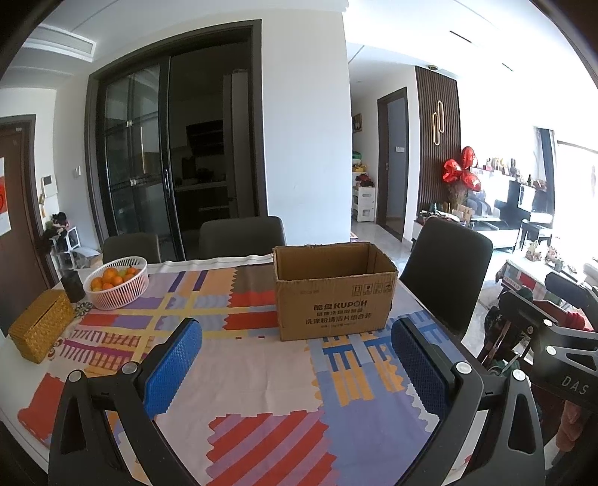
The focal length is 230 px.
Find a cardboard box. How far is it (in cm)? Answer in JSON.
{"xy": [331, 289], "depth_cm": 39.9}
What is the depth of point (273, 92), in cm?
122.7
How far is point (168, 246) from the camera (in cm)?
171.1
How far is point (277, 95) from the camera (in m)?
1.238
